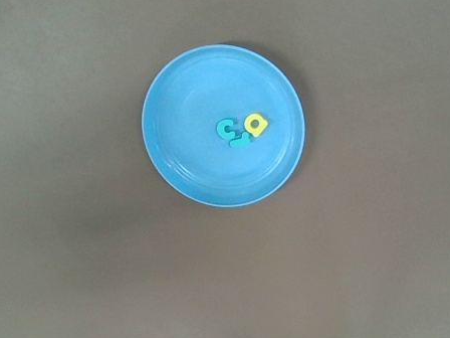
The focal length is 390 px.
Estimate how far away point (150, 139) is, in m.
0.481
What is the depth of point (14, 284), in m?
0.646
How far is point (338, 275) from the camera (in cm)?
58.2
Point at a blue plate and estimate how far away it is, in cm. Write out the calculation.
Location: (210, 155)
Endpoints: (164, 67), (281, 184)
Size in the image = √((281 − 164)² + (184 − 67)²) = 165 px
Actual size ≈ 19.6 cm
Distance = focal length × actual size ÷ size in the image = 390 × 19.6 ÷ 165 = 46.3 cm
